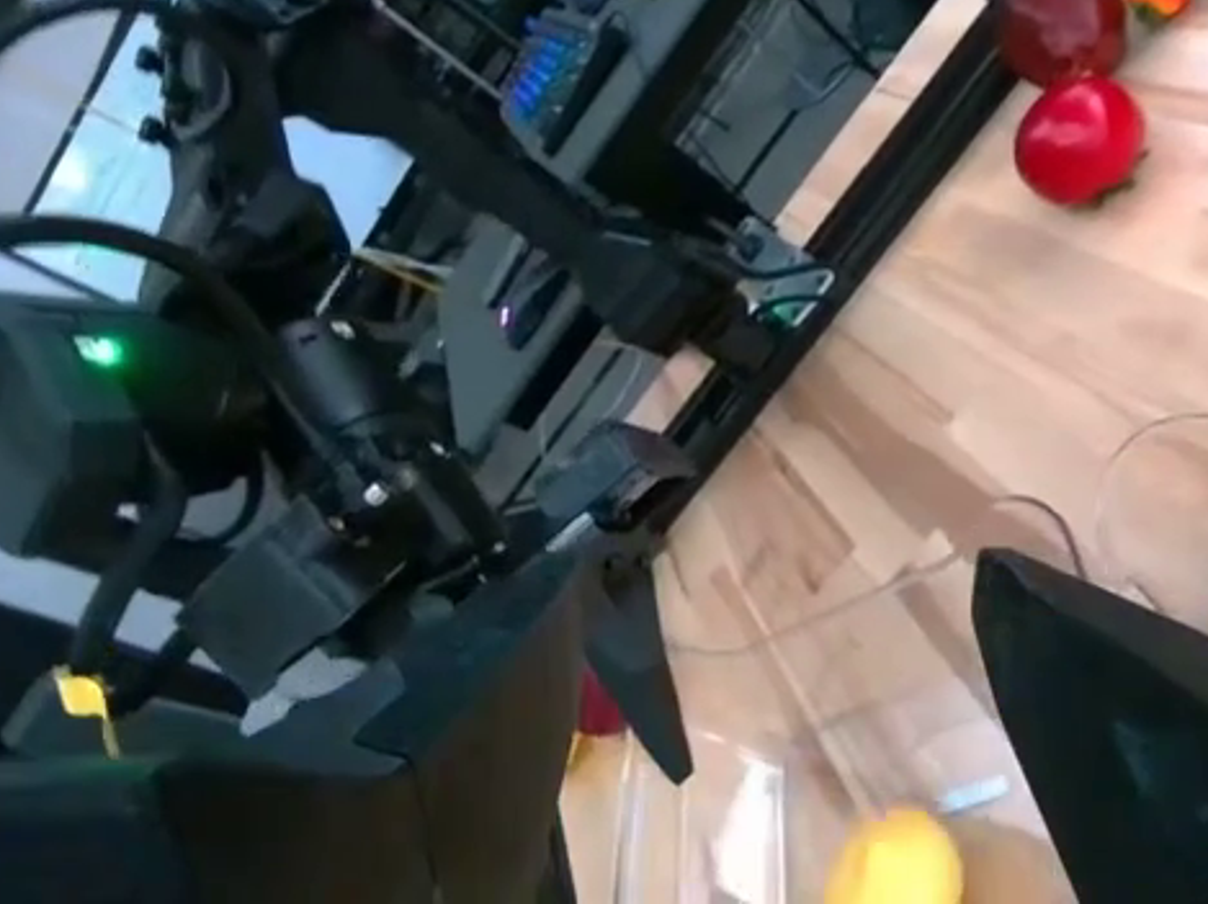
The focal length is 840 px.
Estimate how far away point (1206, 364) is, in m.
0.40
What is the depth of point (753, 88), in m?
3.24
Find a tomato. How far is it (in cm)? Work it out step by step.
Location: (1080, 132)
Edge pixels: (1072, 205), (1087, 75)
Apparent span = √((1087 − 1072)² + (205 − 75)²) = 131 px
Actual span ≈ 7.1 cm
Depth = focal length × actual span ÷ apparent span = 840 × 7.1 ÷ 131 = 45.5 cm
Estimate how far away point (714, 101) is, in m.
3.47
